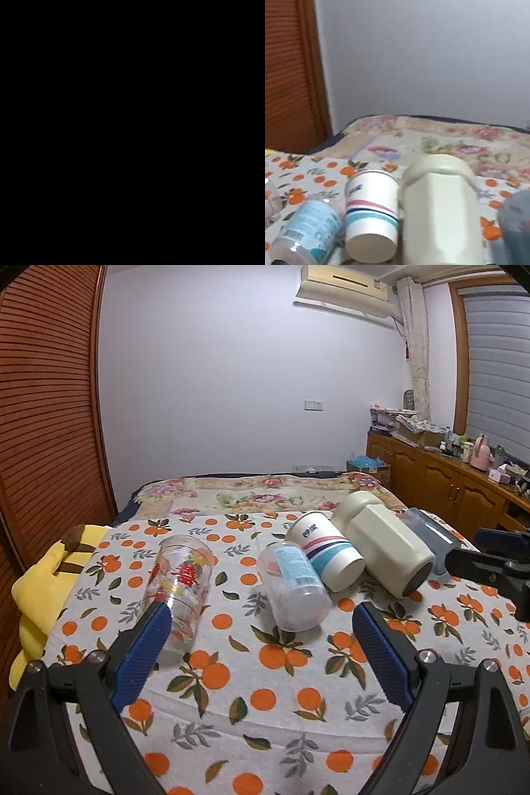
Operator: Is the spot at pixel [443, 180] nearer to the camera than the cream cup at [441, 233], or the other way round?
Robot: the cream cup at [441, 233]
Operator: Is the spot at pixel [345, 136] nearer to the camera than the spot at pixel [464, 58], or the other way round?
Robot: the spot at pixel [345, 136]
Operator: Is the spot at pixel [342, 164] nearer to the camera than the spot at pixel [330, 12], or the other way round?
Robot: the spot at pixel [342, 164]
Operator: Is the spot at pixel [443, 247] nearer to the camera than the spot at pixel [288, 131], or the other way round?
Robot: the spot at pixel [443, 247]
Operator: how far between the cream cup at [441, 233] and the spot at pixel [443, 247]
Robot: 1.3 centimeters
